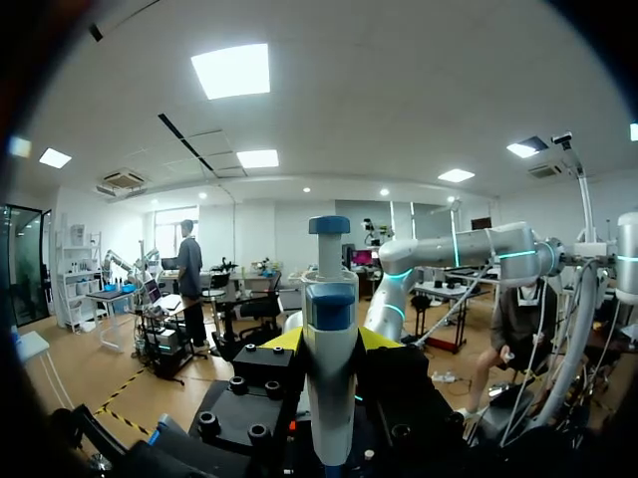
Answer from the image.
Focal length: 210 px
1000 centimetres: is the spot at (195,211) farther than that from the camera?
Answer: No.
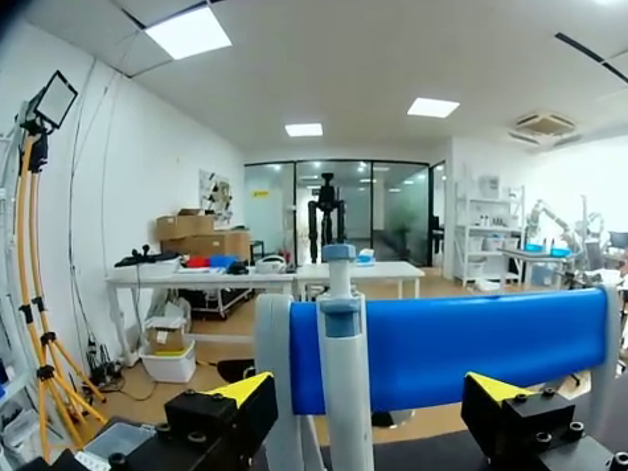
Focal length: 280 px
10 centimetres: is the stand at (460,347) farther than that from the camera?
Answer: Yes.
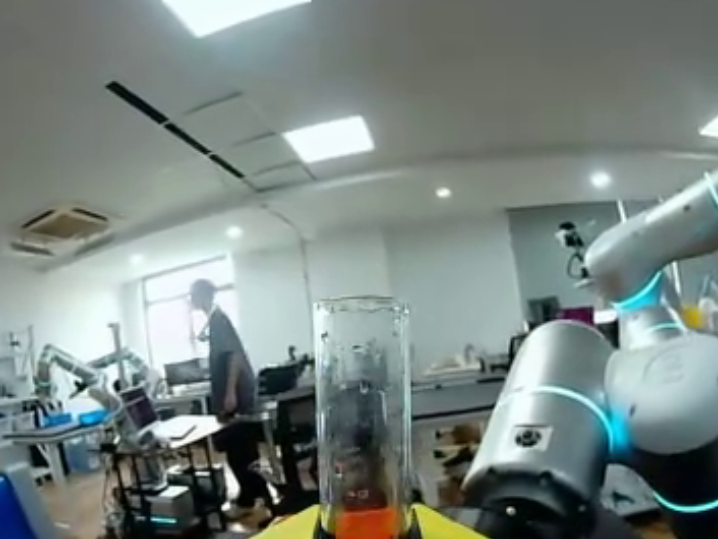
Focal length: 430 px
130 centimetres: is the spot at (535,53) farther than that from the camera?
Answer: Yes.
